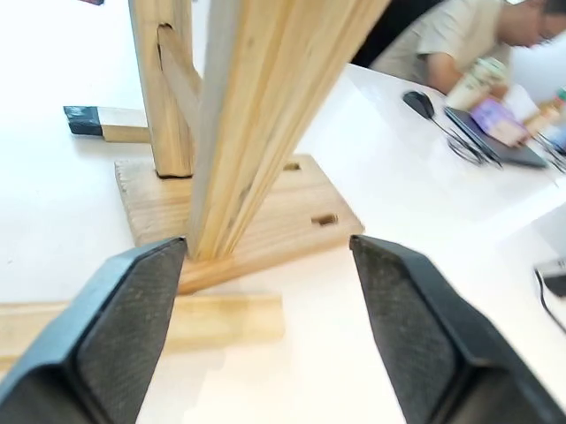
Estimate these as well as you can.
[request] By how much does the camera's distance to point x=113, y=128 exceed its distance to point x=430, y=307? Tell me briefly.
[reply] Estimated 20.5cm.
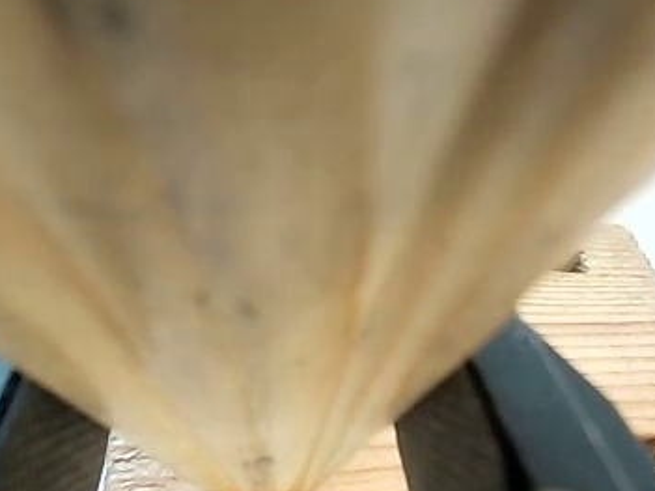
[request] By how much does the camera's distance to point x=19, y=353 exceed its distance to point x=396, y=77? Tell me briefly.
[reply] Estimated 2.0cm.
